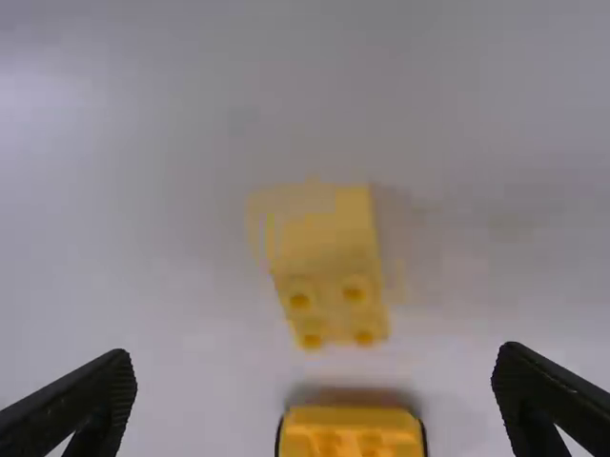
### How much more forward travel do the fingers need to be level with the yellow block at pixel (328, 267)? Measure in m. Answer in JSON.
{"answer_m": 0.021}

